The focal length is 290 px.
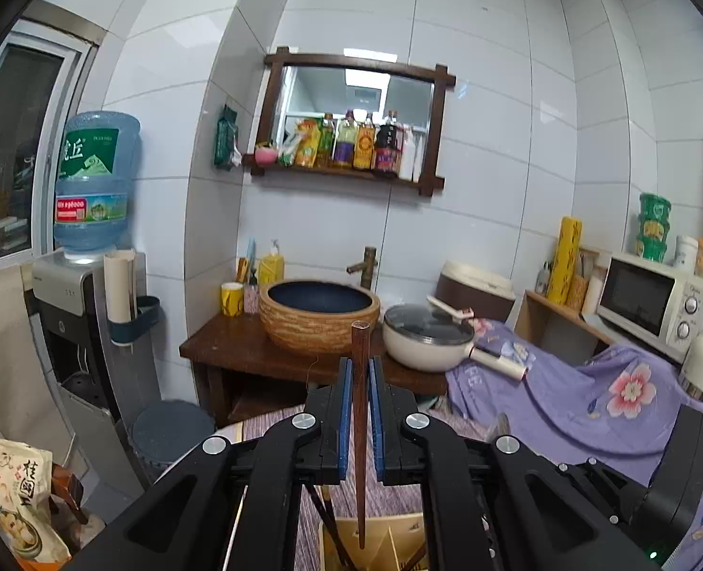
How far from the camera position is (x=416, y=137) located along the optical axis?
40.12 inches

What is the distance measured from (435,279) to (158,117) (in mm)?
1183

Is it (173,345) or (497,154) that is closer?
(173,345)

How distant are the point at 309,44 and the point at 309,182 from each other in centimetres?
64.2

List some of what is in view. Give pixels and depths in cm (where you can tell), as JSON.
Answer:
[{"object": "single wooden chopstick", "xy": [361, 426]}, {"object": "white lidded pan", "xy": [429, 339], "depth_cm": 75.1}]

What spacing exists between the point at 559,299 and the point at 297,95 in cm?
136.4

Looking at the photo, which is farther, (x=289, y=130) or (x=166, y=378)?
(x=289, y=130)

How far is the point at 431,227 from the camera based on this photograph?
1.114 metres

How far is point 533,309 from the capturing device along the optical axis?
1.160 m

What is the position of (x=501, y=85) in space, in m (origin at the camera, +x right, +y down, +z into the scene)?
(0.655, -0.892, 0.937)

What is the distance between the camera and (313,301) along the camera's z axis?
1.035 meters

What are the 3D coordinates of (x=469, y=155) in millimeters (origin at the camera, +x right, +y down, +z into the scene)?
(475, -531, 1035)

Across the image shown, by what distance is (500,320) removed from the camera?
3.153 feet

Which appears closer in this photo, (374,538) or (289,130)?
(374,538)

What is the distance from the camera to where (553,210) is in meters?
1.077

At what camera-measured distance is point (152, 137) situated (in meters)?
0.646

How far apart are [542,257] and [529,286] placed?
0.501 feet

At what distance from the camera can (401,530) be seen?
22.3 cm
